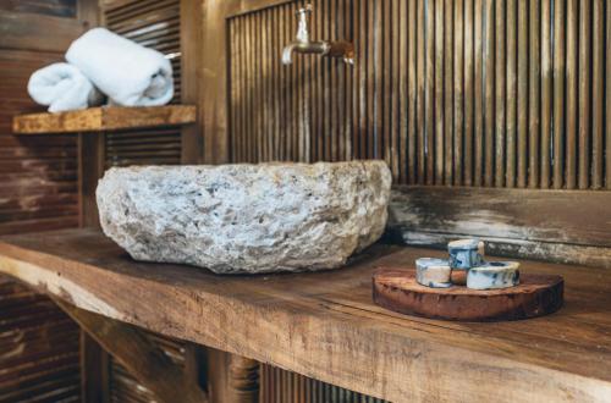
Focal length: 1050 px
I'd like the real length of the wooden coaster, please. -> 23 cm
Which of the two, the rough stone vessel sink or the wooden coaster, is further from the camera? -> The rough stone vessel sink
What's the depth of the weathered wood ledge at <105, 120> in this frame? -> 216 cm
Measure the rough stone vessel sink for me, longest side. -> 42 cm
